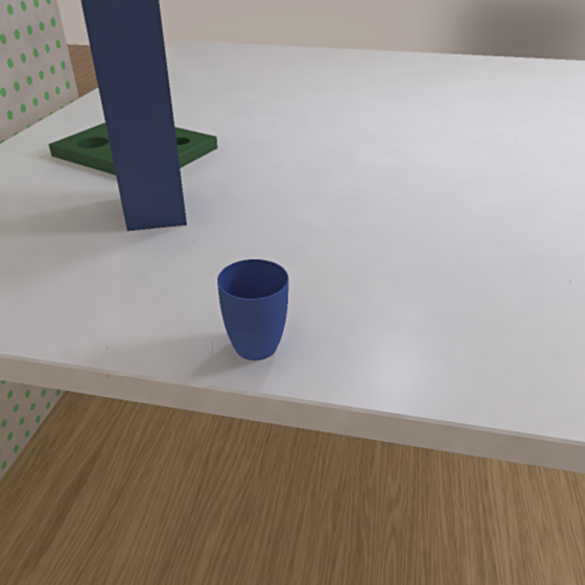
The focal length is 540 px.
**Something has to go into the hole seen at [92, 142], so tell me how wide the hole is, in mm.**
41

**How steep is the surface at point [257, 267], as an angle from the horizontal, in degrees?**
89

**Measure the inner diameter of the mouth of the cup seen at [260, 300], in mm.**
48

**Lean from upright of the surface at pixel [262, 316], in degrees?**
2

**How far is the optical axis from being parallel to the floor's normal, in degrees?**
54

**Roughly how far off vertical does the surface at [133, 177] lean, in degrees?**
0

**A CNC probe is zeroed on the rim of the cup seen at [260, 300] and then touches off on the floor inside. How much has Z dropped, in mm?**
60

